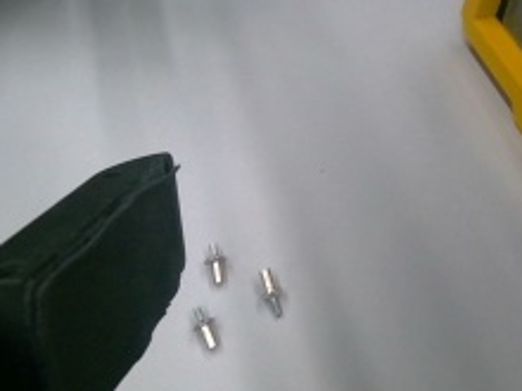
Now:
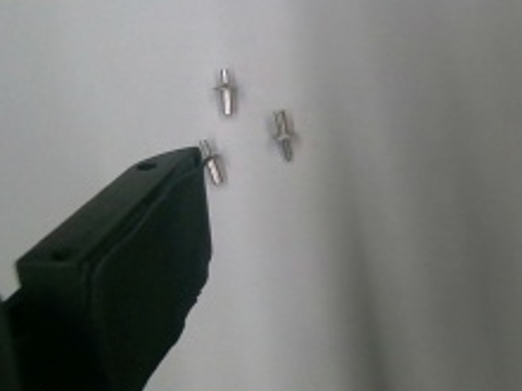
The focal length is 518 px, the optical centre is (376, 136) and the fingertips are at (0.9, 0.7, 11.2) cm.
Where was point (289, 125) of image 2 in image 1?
[274, 281]
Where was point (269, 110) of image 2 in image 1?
[255, 273]
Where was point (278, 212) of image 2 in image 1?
[274, 369]
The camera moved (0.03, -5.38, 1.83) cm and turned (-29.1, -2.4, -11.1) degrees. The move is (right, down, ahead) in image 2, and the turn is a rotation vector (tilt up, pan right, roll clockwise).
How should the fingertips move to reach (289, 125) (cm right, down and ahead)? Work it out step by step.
Match in image 1: (274, 281)
Lens distortion: small
Without the rotation = (274, 281) rotated by (29.1, 2.4, 11.1) degrees = (297, -7)
Parallax in y = -7 − 125 = -132 px
Pixels from centre = -7 − 136 = -143 px
Depth = (focal length × move down − pixels from centre × move ahead) / parallax = (518 × (-5.38) − (-143) × 1.83) / (-132) = (-2786.84 − (-261.69)) / (-132) = -2525.15 / (-132) = 19.1 cm
Right of the camera = (x − centre x) × depth / focal length = (289 − 376) × 19.1 / 518 = -3.2 cm
Down from the camera = (y − centre y) × depth / focal length = (125 − 136) × 19.1 / 518 = -0.4 cm
From the fingertips = (right, down, depth) − fingertips = (-3.2, -0.4, 19.1) − (0.9, 0.7, 11.2) = (-4.1, -1.1, 7.9) cm
If I closed now, would that point be between the fingertips? no
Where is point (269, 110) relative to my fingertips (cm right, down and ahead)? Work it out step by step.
Match in image 1: (255, 273)
Lens distortion: small
Without the rotation = (255, 273) rotated by (29.1, 2.4, 11.1) degrees = (279, -18)
Parallax in y = -18 − 110 = -128 px
Pixels from centre = -18 − 136 = -154 px
Depth = (focal length × move down − pixels from centre × move ahead) / parallax = (518 × (-5.38) − (-154) × 1.83) / (-128) = (-2786.84 − (-281.82)) / (-128) = -2505.02 / (-128) = 19.6 cm
Right of the camera = (x − centre x) × depth / focal length = (269 − 376) × 19.6 / 518 = -4.0 cm
Down from the camera = (y − centre y) × depth / focal length = (110 − 136) × 19.6 / 518 = -1.0 cm
From the fingertips = (right, down, depth) − fingertips = (-4.0, -1.0, 19.6) − (0.9, 0.7, 11.2) = (-4.9, -1.7, 8.4) cm
If I closed now, would that point be between the fingertips? no
